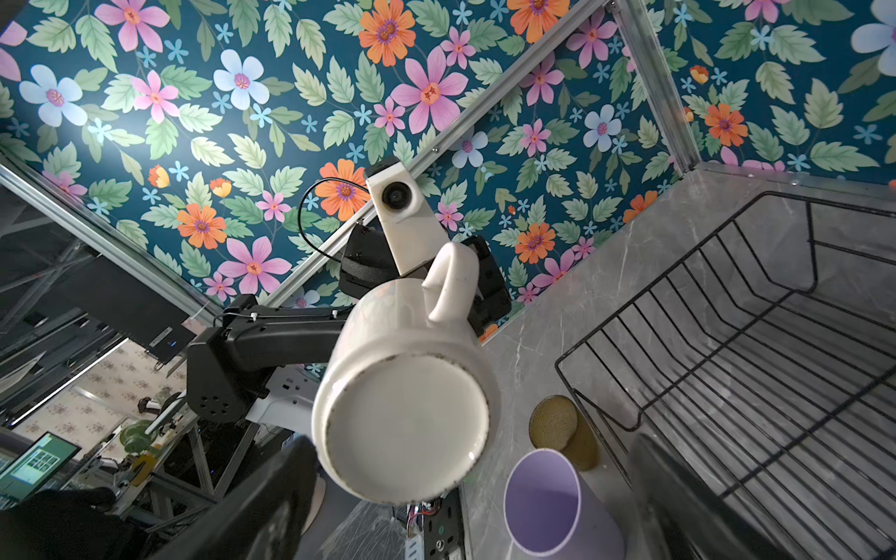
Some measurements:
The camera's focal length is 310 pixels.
Q1. Ignoring left-right and up-down, how far ahead of the fingers along the gripper's axis is the lilac tumbler located at (547, 505)?
A1. 14.6 cm

Q2. In the image, to point at the lilac tumbler located at (547, 505), up or down for the end effector?
A2. down

Q3. Is the gripper to the left of the lilac tumbler located at (547, 505) in the image?
A3. yes

